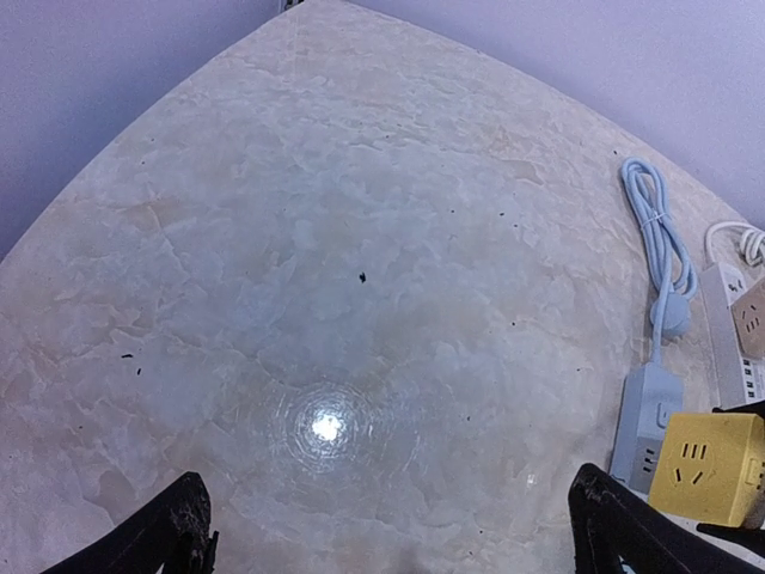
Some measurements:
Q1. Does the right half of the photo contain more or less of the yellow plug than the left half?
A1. more

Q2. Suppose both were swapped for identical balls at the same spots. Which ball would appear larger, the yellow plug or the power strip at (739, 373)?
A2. the yellow plug

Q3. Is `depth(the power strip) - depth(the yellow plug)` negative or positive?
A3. positive

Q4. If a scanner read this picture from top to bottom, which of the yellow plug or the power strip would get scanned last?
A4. the yellow plug

